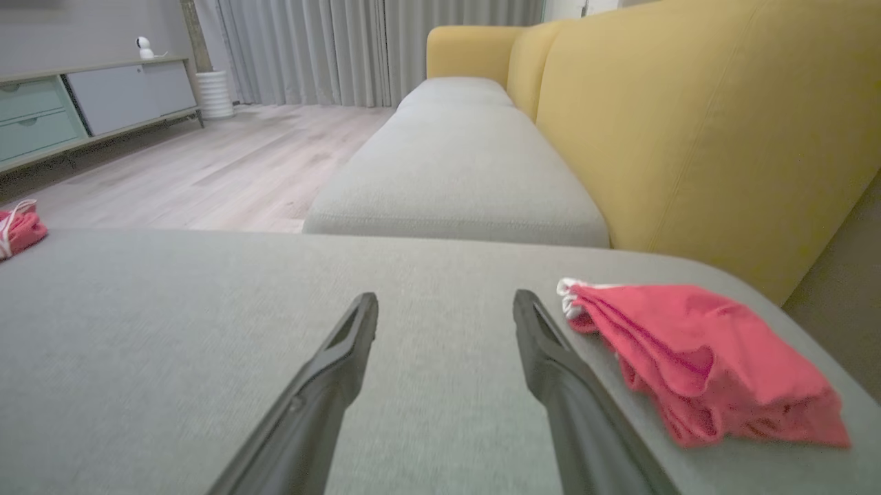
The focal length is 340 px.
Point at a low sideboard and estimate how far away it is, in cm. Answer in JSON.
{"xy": [83, 103], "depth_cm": 169.9}
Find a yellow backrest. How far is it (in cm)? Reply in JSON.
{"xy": [688, 138], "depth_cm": 46.3}
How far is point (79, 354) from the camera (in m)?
0.255
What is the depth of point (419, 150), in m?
0.779
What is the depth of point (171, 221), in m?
1.296
